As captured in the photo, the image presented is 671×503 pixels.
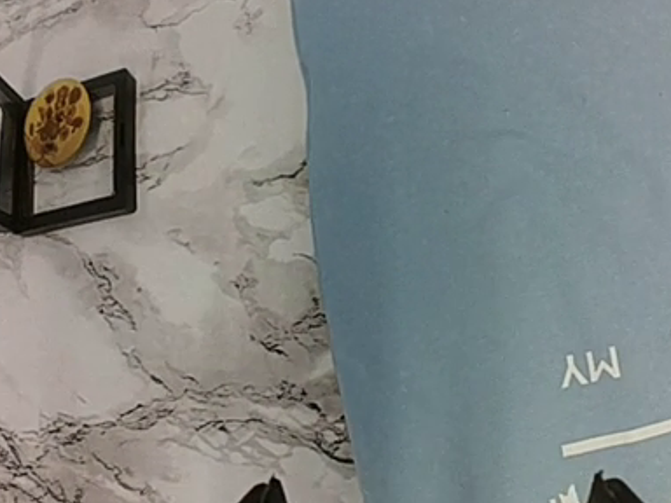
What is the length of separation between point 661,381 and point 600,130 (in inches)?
4.15

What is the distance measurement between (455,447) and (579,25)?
0.186 m

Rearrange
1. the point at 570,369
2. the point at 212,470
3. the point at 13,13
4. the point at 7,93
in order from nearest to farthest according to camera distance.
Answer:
the point at 570,369
the point at 212,470
the point at 7,93
the point at 13,13

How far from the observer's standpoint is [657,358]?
0.201 m

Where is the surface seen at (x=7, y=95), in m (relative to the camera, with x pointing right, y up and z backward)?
(-0.164, 0.072, -0.255)

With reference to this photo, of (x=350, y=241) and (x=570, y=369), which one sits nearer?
(x=570, y=369)

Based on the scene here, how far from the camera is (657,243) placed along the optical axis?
0.208 meters

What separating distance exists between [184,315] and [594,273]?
168 mm

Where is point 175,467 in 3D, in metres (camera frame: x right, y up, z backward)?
(-0.070, -0.091, -0.236)

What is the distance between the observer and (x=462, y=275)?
0.223m

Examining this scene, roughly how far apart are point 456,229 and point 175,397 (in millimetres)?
136

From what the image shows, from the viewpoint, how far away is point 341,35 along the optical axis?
0.251 meters

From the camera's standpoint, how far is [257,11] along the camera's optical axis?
265mm

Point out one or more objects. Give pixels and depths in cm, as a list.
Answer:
- brooch (58, 121): 26.1 cm
- black open stand (20, 152): 26.7 cm

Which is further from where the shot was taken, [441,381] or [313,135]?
[313,135]

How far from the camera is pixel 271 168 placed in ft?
0.815

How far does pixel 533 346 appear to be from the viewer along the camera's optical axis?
0.696 ft

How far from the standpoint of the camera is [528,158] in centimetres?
22.5
